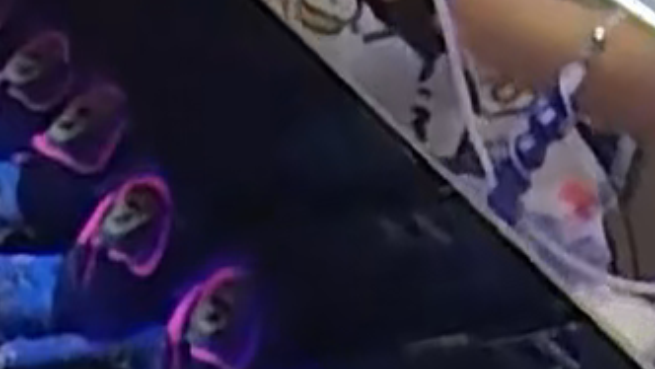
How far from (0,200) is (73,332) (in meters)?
0.156

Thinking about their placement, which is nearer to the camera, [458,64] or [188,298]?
[188,298]

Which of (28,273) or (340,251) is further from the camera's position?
(340,251)

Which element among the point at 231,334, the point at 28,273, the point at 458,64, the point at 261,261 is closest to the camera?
the point at 231,334

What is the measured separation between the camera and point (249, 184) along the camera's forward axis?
3.653 feet

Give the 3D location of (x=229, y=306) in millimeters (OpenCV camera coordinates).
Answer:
(-53, 66, 815)

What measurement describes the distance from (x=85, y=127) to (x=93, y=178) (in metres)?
0.041

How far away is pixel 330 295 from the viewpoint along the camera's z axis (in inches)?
44.15

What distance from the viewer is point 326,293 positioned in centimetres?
112.2

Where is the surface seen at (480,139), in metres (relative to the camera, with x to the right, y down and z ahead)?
(0.106, -0.032, 1.055)

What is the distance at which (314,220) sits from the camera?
3.637ft

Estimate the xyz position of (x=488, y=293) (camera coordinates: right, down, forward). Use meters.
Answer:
(0.114, 0.077, 1.079)

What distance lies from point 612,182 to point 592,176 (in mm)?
19

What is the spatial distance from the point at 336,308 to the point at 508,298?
131mm

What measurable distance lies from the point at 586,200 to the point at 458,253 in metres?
0.105

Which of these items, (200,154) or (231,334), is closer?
(231,334)

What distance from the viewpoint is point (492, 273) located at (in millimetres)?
1078

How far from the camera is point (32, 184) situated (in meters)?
0.977

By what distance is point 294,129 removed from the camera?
3.610 feet

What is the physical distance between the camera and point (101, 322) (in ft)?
2.874

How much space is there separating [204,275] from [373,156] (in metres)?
0.277

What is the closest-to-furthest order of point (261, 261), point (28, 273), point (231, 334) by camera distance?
point (231, 334) → point (28, 273) → point (261, 261)

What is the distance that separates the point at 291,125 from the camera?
43.39 inches
